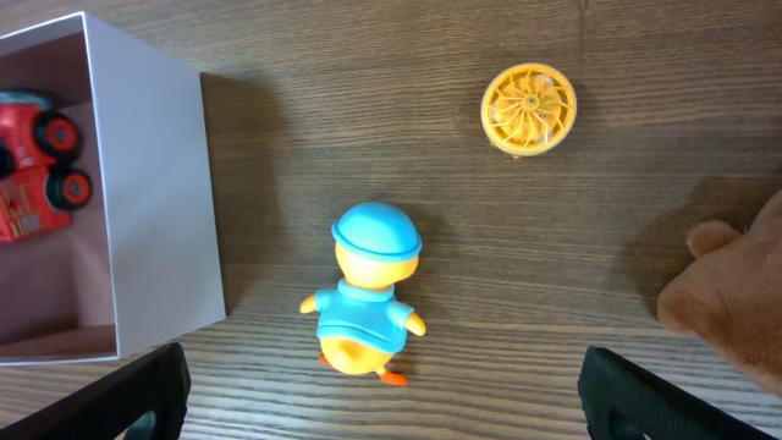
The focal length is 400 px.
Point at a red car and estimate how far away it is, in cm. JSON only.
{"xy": [44, 188], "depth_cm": 29.3}
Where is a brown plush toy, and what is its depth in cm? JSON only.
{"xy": [721, 301], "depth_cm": 17.9}
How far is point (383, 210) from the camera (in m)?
0.231
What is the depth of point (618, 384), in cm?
8.0
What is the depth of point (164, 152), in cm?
25.3
